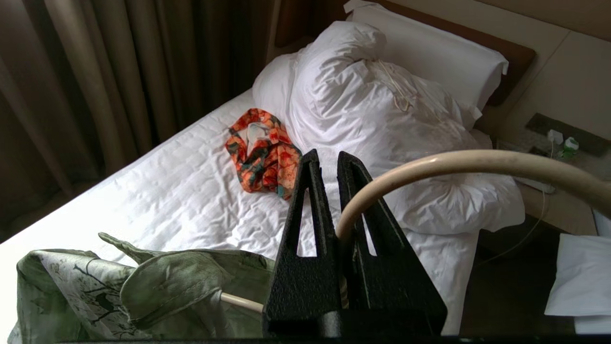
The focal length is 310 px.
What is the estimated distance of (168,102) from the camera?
179.1 cm

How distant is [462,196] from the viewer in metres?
1.056

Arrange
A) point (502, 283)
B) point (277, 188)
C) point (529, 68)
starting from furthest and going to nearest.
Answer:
point (502, 283), point (529, 68), point (277, 188)

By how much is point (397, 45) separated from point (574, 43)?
0.710m

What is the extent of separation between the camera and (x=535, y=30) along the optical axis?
1.255 m

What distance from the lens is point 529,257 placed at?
1.579 metres

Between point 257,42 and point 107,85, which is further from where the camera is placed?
point 257,42

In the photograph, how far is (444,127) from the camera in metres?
1.095

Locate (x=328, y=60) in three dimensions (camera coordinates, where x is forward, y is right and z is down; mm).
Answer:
(1053, 76, -387)

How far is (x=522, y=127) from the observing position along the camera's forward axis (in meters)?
1.558

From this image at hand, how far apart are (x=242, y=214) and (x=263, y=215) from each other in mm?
71

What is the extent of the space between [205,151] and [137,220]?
362mm

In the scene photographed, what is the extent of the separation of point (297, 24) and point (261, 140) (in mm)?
844

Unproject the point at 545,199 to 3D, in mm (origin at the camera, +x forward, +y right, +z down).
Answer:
(1446, 1149, 131)

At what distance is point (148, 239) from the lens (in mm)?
892

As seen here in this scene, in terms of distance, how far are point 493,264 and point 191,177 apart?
1778 mm

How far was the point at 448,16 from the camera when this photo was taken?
1.323 meters

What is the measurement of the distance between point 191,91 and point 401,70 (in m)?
1.354

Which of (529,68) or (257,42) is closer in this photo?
(529,68)

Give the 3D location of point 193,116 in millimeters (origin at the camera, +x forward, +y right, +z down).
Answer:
(2074, -765, -382)

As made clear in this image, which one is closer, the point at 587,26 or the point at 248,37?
the point at 587,26

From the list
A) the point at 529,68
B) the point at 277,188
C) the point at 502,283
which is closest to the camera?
the point at 277,188

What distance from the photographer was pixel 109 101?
1.523 metres
